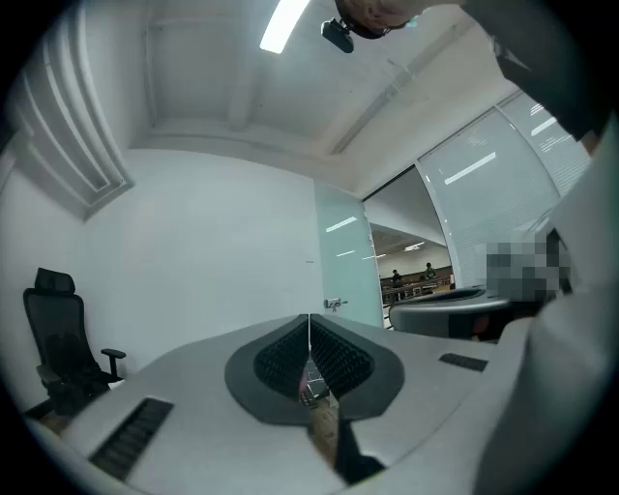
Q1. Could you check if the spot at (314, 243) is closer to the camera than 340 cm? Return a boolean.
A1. true

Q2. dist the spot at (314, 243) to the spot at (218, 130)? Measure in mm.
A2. 2013

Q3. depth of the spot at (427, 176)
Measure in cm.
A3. 119.7

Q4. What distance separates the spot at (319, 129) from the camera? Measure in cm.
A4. 201.7

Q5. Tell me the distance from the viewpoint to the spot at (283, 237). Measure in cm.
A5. 138.8

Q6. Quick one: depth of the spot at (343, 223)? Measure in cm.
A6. 177.6

